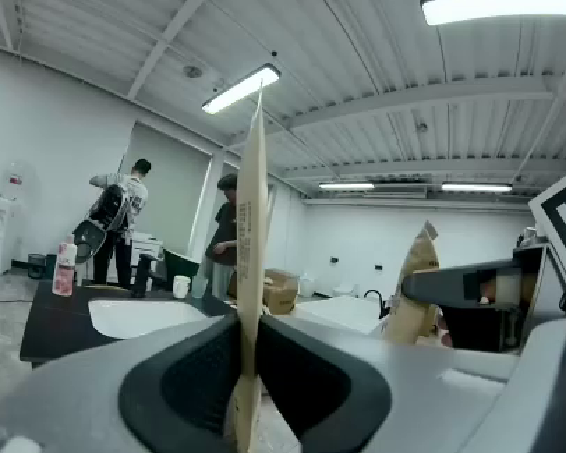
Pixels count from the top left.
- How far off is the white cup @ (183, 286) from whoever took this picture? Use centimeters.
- From where the picture was taken, the white cup @ (183, 286) is about 88.2 centimeters away.
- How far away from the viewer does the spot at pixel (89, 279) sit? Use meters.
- Measured from the camera, the spot at pixel (89, 279) is 1.985 meters away.
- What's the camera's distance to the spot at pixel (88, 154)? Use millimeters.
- The camera is separated from the spot at pixel (88, 154) by 2109 millimeters.
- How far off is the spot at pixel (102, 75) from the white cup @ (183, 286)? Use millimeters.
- From the white cup @ (183, 286) to the spot at pixel (102, 75) it is 3313 millimeters.
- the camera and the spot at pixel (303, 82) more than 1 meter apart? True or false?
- true
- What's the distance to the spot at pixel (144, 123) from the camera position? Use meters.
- The distance from the camera to the spot at pixel (144, 123) is 2.709 meters.
